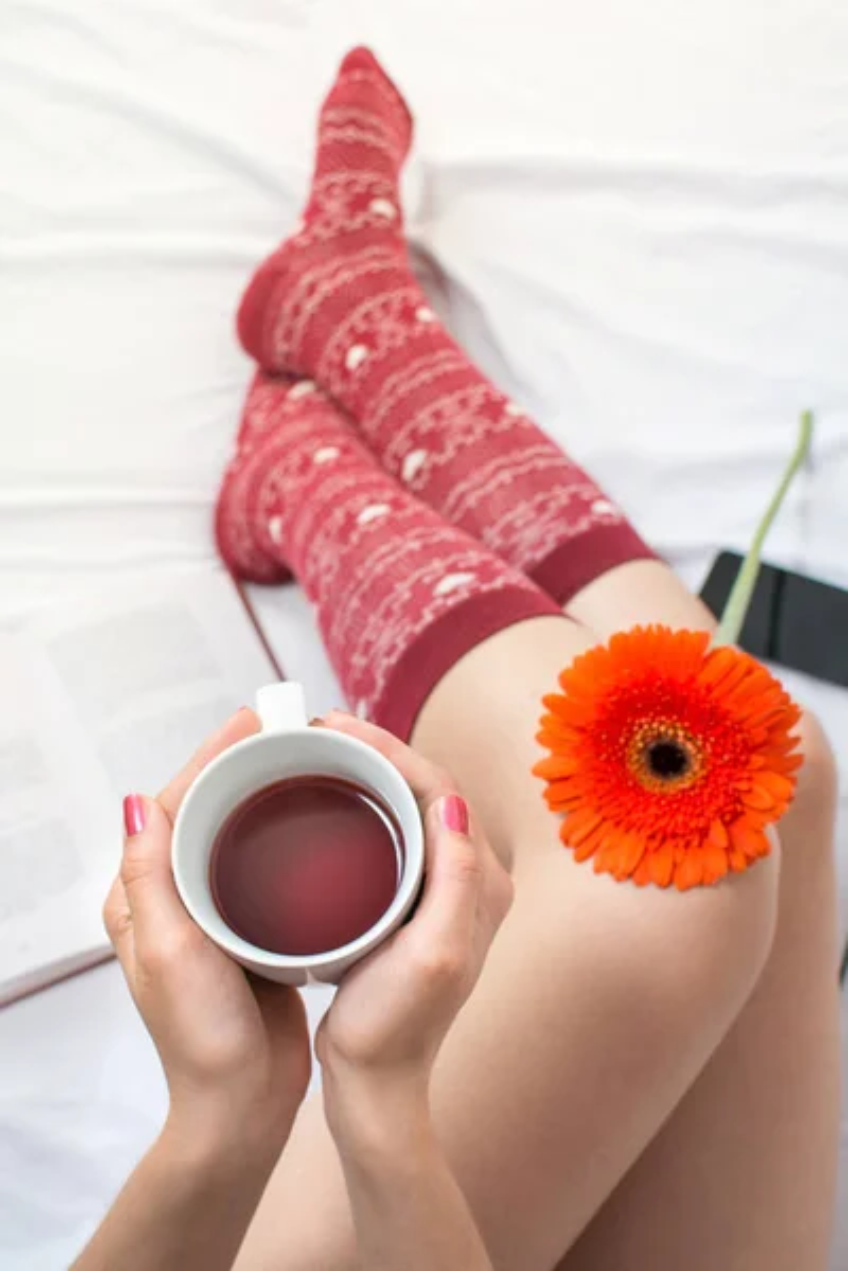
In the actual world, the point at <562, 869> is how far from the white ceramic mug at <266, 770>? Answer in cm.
They're about 23.0 centimetres apart.

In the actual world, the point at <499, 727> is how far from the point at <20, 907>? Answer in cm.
They're about 28.6 centimetres apart.

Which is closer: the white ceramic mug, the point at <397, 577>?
The white ceramic mug, by the look of it.

